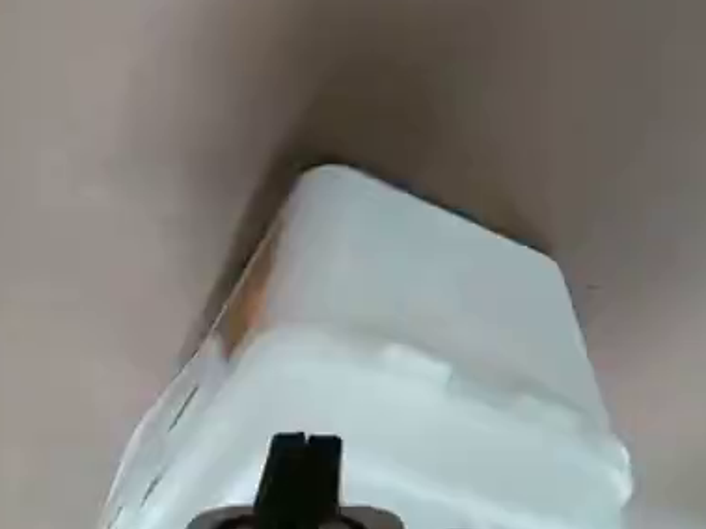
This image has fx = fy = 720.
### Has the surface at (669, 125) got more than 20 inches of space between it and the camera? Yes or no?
no

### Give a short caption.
White container near a black gripper

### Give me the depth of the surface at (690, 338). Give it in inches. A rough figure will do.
The camera is 15 inches from the surface at (690, 338).

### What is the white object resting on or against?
It is against a plain beige-grey surface.

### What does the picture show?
A blurry close-up of a white, box-like container with an orange-brown patch on its side, against a plain beige-grey surface, with black gripper tips at the bottom edge.

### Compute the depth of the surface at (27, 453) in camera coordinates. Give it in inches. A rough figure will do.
It's 19 inches away.

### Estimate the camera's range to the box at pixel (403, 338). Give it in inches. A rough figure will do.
Its depth is about 10 inches.

